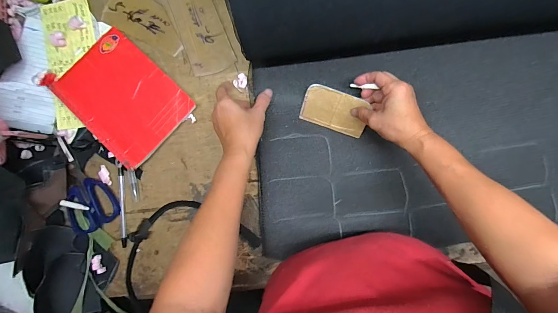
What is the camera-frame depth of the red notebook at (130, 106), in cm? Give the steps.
Edge pixels: (82, 57), (165, 140)
Actual size parallel to the image plane ≈ 18.8 cm
Size in pixels = √((165 − 82)² + (140 − 57)²) = 117 px
Focal length ≈ 290 px
Depth = focal length × actual size ÷ size in pixels = 290 × 18.8 ÷ 117 = 46.6 cm
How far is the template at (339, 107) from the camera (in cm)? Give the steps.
Edge pixels: (302, 102), (365, 125)
Actual size parallel to the image plane ≈ 10.3 cm
Size in pixels = √((365 − 302)² + (125 − 102)²) = 67 px
Depth = focal length × actual size ÷ size in pixels = 290 × 10.3 ÷ 67 = 44.6 cm
